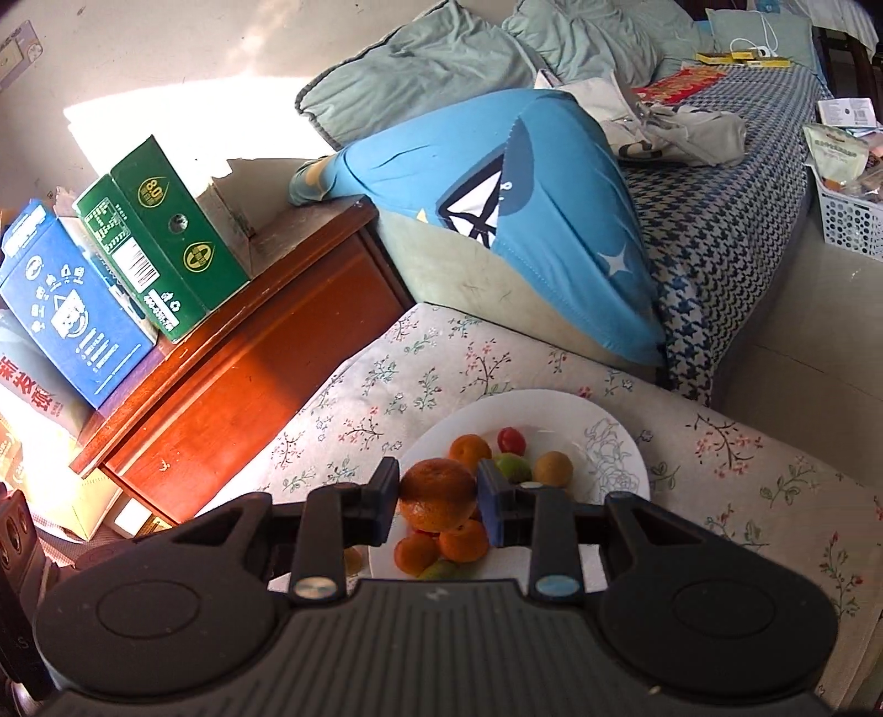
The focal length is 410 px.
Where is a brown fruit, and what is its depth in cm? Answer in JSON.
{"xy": [436, 491], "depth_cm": 12.4}
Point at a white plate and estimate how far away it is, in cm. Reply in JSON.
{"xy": [568, 424], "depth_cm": 28.6}
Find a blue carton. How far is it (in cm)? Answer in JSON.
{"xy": [102, 330], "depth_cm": 40.1}
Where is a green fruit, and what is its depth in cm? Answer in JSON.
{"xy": [516, 466], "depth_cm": 26.4}
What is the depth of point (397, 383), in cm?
43.7
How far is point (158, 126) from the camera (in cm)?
55.6
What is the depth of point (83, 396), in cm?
41.4
